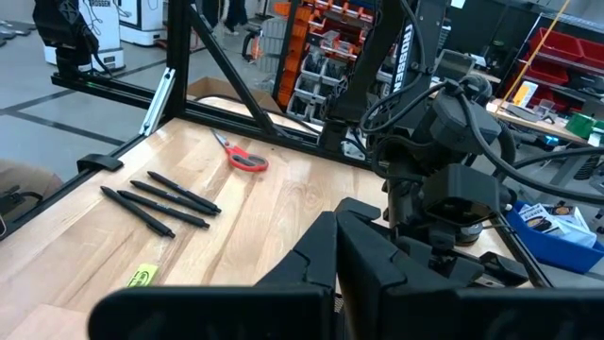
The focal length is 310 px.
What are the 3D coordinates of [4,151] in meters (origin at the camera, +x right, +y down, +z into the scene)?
(-1.638, -0.108, 1.657)

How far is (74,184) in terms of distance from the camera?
16.91 inches

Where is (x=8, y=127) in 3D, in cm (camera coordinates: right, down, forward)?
(-178.7, -26.3, 183.7)

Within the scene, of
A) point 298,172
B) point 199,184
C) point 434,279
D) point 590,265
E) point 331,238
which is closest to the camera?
point 434,279

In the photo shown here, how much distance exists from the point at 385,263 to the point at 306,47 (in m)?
2.503

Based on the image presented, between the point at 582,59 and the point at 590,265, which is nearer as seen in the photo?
the point at 590,265

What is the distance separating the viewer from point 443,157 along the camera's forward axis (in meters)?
0.296

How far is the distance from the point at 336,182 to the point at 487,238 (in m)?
0.303

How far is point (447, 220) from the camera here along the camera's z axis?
0.878 feet

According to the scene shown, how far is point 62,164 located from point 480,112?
2.040 meters

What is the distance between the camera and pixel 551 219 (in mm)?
2028

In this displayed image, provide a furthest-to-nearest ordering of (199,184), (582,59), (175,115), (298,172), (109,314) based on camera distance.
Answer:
(582,59), (175,115), (298,172), (199,184), (109,314)

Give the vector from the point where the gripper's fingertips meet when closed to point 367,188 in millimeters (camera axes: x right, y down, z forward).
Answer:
(121, 17, 518)

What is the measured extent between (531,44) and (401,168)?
4342mm

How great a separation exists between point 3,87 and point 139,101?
95.14 inches

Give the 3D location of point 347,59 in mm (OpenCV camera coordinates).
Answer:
(330, -825, 2262)

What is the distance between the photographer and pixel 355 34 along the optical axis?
89.23 inches

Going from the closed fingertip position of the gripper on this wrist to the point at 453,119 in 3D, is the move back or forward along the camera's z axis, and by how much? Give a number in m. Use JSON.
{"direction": "forward", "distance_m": 0.162}

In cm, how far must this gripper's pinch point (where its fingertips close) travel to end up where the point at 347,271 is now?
2.7

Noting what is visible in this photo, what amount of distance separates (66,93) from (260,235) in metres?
2.700

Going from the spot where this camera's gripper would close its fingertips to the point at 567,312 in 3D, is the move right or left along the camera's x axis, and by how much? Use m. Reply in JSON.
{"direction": "right", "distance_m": 0.020}

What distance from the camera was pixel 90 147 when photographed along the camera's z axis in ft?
6.097

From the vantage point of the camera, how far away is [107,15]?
2.680 metres

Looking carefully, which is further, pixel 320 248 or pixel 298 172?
pixel 298 172

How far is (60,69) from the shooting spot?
2.134ft

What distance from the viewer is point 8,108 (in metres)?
2.006

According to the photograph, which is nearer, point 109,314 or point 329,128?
point 109,314
